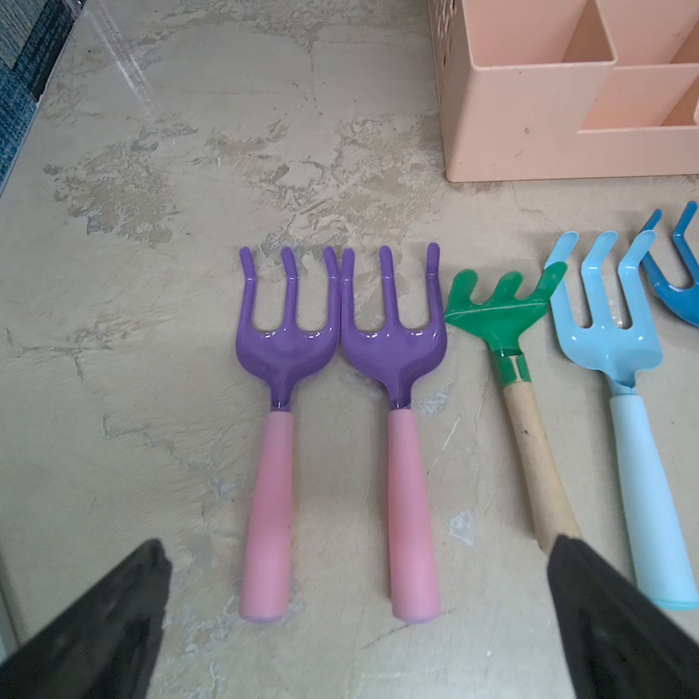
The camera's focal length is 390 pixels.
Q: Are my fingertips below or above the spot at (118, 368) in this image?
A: below
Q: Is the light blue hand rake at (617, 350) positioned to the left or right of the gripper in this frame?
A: right
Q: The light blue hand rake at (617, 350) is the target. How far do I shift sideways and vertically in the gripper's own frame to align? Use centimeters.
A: right by 16.6 cm; down by 3.5 cm
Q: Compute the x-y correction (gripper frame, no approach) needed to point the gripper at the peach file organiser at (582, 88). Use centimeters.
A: right by 13.2 cm; up by 10.8 cm
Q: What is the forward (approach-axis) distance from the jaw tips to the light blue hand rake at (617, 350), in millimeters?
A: approximately 165 mm
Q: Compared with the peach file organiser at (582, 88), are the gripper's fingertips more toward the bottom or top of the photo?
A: bottom
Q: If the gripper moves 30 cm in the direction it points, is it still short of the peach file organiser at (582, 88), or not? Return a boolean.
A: false
